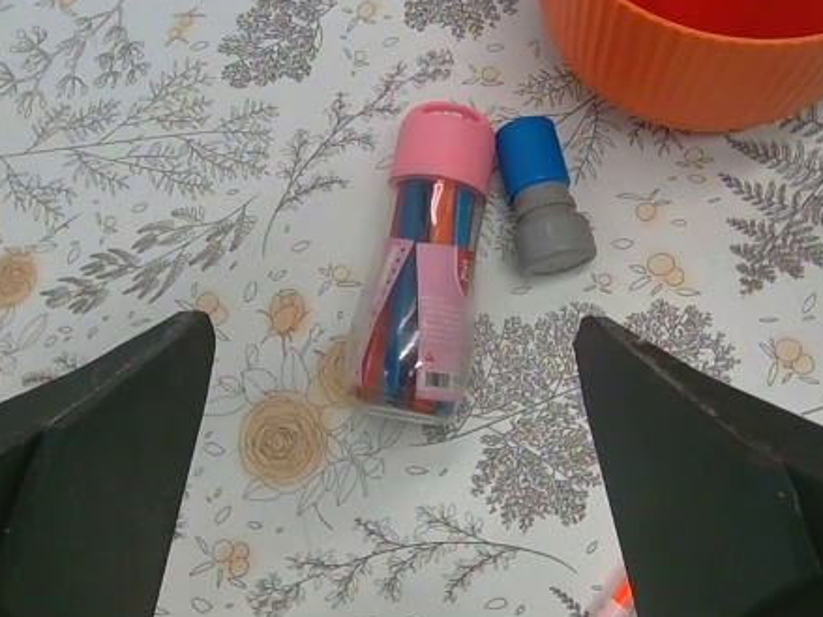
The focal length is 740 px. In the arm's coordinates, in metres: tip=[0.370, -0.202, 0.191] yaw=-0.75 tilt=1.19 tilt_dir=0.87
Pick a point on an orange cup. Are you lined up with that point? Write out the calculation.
Orange cup: pixel (700, 2)
Going straight down, the gripper lands at: (441, 399)
Error right in the image ≈ 0.105 m
Error up in the image ≈ 0.150 m
Image right, in the arm's axes = (cos(yaw), sin(yaw)) = (cos(-0.75), sin(-0.75)) = (0.732, -0.682)
Image up, in the arm's axes = (-sin(yaw), cos(yaw)) = (0.682, 0.732)
Move = error right × image right + error up × image up = 0.105 × (0.732, -0.682) + 0.150 × (0.682, 0.732) = (0.179, 0.038) m
New position = tip + move = (0.370, -0.202) + (0.179, 0.038) = (0.549, -0.164) m
Length of the move = √(0.179² + 0.038²) = 0.183 m
Lined up (within 0.02 m)? 0.183 ≥ 0.02, so no
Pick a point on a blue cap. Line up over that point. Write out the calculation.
Blue cap: pixel (529, 143)
Going straight down, the gripper lands at: (441, 399)
Error right in the image ≈ 0.038 m
Error up in the image ≈ 0.106 m
Image right, in the arm's axes = (cos(yaw), sin(yaw)) = (cos(-0.75), sin(-0.75)) = (0.732, -0.682)
Image up, in the arm's axes = (-sin(yaw), cos(yaw)) = (0.682, 0.732)
Move = error right × image right + error up × image up = 0.038 × (0.732, -0.682) + 0.106 × (0.682, 0.732) = (0.100, 0.052) m
New position = tip + move = (0.370, -0.202) + (0.100, 0.052) = (0.470, -0.150) m
Length of the move = √(0.100² + 0.052²) = 0.113 m
Lined up already (within 0.02 m)? 0.113 ≥ 0.02, so no
